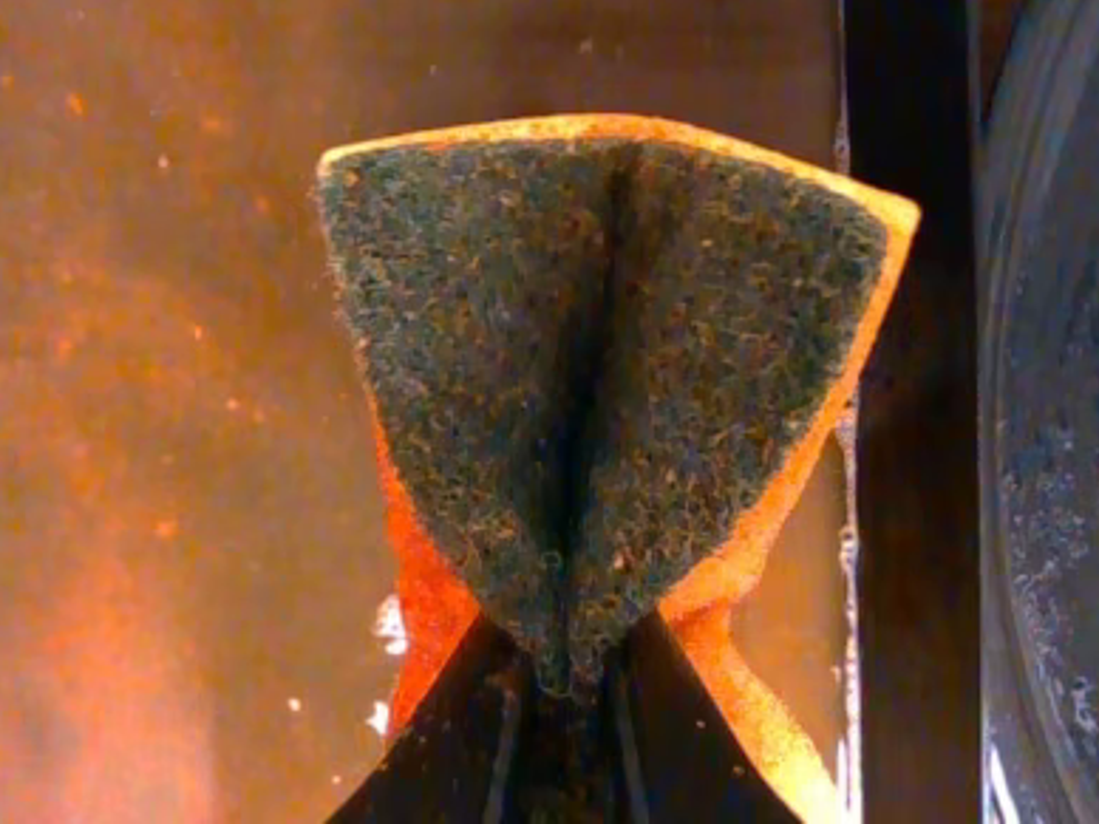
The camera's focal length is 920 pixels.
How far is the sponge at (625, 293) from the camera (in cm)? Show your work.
Physical size ≈ 4.7 cm
Edge pixels: (608, 117), (657, 607)
Size in the image = sqrt((657 - 608)^2 + (607 - 117)^2) = 492 px
Distance = focal length * physical size / size in the image = 920 * 4.7 / 492 = 8.8 cm
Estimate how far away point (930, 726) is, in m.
0.14
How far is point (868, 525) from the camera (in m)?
0.15
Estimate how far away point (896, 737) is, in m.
0.15
